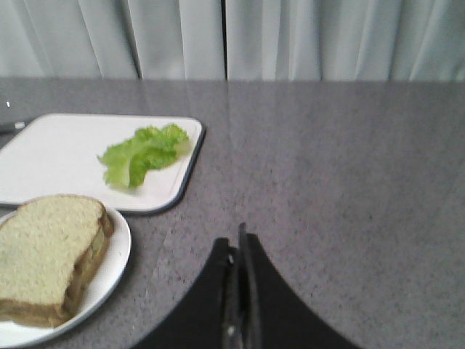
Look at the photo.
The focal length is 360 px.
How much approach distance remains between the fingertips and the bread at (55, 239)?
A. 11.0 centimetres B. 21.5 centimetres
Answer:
B
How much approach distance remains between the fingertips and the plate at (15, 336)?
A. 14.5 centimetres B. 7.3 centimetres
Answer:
A
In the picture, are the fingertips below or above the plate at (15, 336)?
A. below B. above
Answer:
B
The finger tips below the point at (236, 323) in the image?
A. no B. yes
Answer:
A
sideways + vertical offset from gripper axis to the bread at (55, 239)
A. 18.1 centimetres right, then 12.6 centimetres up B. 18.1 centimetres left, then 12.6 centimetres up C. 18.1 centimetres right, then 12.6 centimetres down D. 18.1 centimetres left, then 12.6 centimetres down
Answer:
D
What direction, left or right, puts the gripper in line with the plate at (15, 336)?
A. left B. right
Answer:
A
